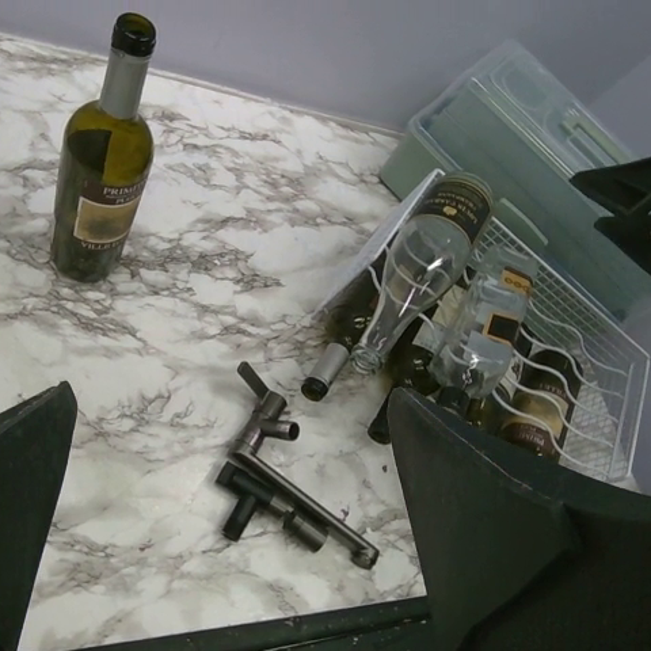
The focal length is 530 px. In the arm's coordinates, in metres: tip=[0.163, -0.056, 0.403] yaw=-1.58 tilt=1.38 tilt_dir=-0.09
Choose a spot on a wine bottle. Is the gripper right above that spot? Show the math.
Wine bottle: at (107, 149)
Spot straight below the gripper: (79, 544)
Error right in the image ~ -0.041 m, ignoring height (the point only appears right of the landing spot because of the viewpoint)
Error up in the image ~ 0.274 m
Image right, in the arm's axes = (cos(yaw), sin(yaw)) = (cos(-1.58), sin(-1.58)) = (-0.009, -1.000)
Image up, in the arm's axes = (-sin(yaw), cos(yaw)) = (1.000, -0.009)
Move = error right * image right + error up * image up = -0.041 * (-0.009, -1.000) + 0.274 * (1.000, -0.009) = (0.274, 0.039) m
Target = tip + move = (0.163, -0.056) + (0.274, 0.039) = (0.437, -0.017) m
Length of the move = sqrt(0.274**2 + 0.039**2) = 0.277 m
Lined up (within 0.02 m)? 0.277 >= 0.02, so no
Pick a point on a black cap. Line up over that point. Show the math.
Black cap: at (134, 34)
Spot straight below the gripper: (79, 544)
Error right in the image ~ -0.040 m, ignoring height (the point only appears right of the landing spot because of the viewpoint)
Error up in the image ~ 0.285 m
Image right, in the arm's axes = (cos(yaw), sin(yaw)) = (cos(-1.58), sin(-1.58)) = (-0.009, -1.000)
Image up, in the arm's axes = (-sin(yaw), cos(yaw)) = (1.000, -0.009)
Move = error right * image right + error up * image up = -0.040 * (-0.009, -1.000) + 0.285 * (1.000, -0.009) = (0.285, 0.037) m
Target = tip + move = (0.163, -0.056) + (0.285, 0.037) = (0.448, -0.019) m
Length of the move = sqrt(0.285**2 + 0.037**2) = 0.287 m
Already lined up (within 0.02 m)? 0.287 >= 0.02, so no
